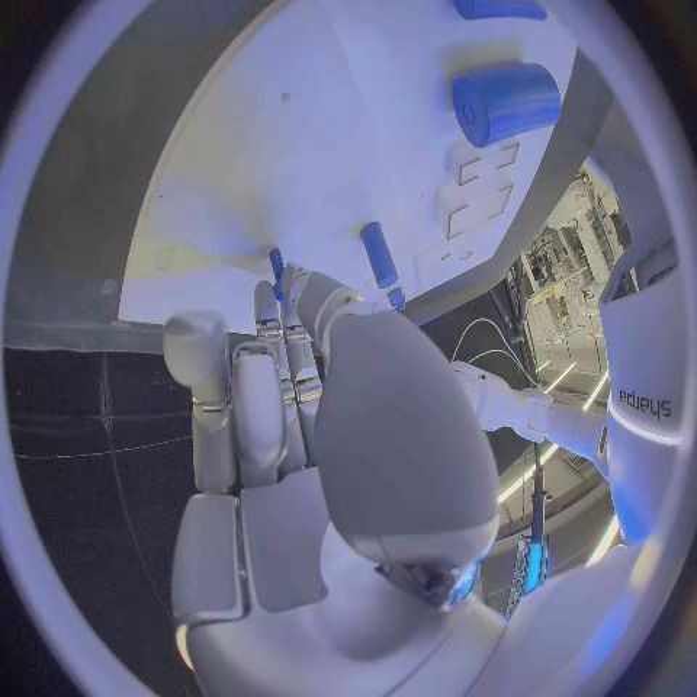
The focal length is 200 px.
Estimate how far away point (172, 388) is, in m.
0.534
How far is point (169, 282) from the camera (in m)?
0.117
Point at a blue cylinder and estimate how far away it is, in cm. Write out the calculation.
Pixel: (373, 240)
Edges: (369, 225), (389, 285)
Size in the image = √((389 − 369)² + (285 − 225)²) = 63 px
Physical size ≈ 4.0 cm
Distance from the camera = focal length × physical size ÷ size in the image = 200 × 4.0 ÷ 63 = 12.7 cm
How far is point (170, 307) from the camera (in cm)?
14.0
